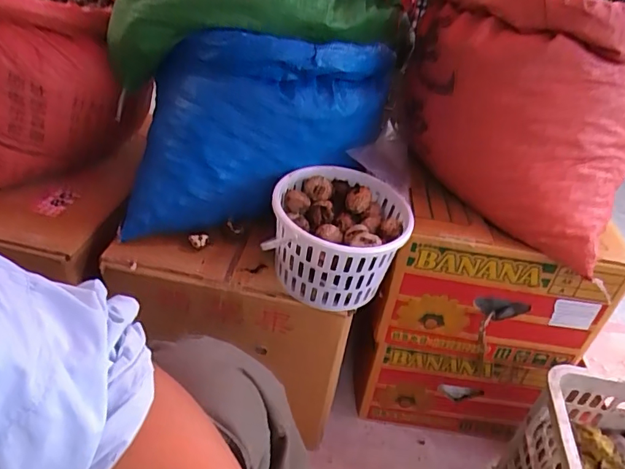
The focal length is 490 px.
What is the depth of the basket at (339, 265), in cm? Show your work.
Endpoints: (261, 242), (406, 242)
Real size: about 19.1 cm
Apparent size = 406 - 261 = 145 px
Distance = focal length * real size / apparent size = 490 * 19.1 / 145 = 64.5 cm
